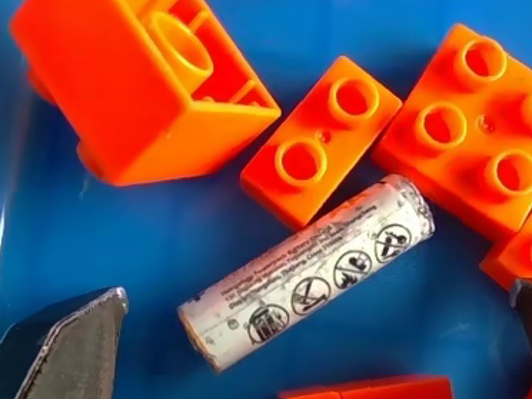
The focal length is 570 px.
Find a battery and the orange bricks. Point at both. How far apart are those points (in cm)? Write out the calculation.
Battery: at (308, 273), depth ≈ 10.2 cm
Orange bricks: at (139, 55), depth ≈ 8.6 cm
Gap across the image ≈ 4.3 cm
Depth gap = 10.2 − 8.6 = 1.6 cm
Straight-line distance = √(gap across the image² + depth gap²) = √(4.3² + 1.6²) = 4.6 cm
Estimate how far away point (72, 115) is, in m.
0.092
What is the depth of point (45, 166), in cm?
10.9
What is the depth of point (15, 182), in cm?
10.8
